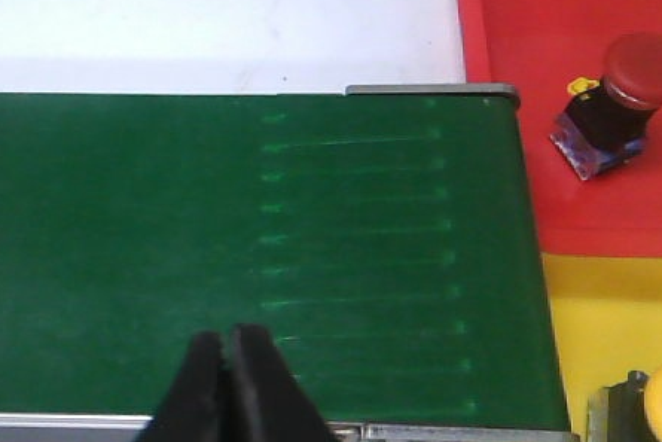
If this image is rotated 90 degrees clockwise, would the red button @ (650, 69) end up below or above the gripper?
Options: above | below
below

Measured horizontally, which side edge of the photo is a longer distance from the yellow tray @ (627, 314): right or left?
Options: right | left
left

Would a leftward sideways sweep of the gripper, in the camera's view, be the direction that could clip the red button @ (650, 69)?
Options: no | yes
no

